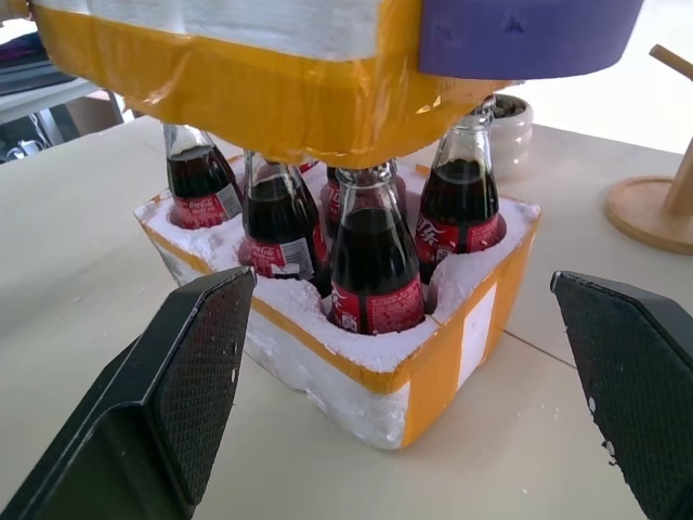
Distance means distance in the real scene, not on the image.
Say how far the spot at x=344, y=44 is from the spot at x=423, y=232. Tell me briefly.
Looks like 0.161 m.
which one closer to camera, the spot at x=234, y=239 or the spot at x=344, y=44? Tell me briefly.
Pretty sure it's the spot at x=344, y=44.
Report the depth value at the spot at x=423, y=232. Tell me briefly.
The depth is 0.260 m.
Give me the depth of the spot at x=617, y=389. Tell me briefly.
0.077 m, roughly.
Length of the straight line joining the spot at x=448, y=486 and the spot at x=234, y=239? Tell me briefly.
The distance is about 0.202 m.
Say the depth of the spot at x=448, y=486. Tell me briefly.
Close to 0.249 m.
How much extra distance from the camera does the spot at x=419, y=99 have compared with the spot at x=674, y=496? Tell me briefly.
0.069 m more distance.
